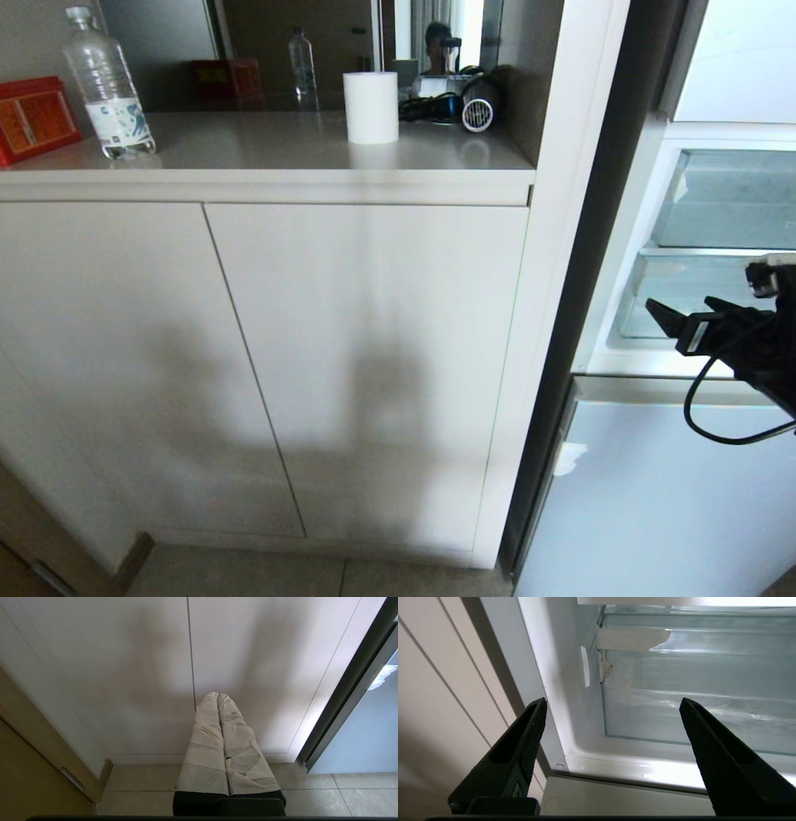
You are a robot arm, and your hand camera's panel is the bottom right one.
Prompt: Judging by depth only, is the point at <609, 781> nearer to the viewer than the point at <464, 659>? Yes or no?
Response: no

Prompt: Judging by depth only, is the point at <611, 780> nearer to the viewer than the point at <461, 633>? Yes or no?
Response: no

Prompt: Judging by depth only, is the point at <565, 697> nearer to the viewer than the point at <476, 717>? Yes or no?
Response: yes

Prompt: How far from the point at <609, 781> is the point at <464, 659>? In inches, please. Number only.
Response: 9

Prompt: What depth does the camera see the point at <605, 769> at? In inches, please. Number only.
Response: 10

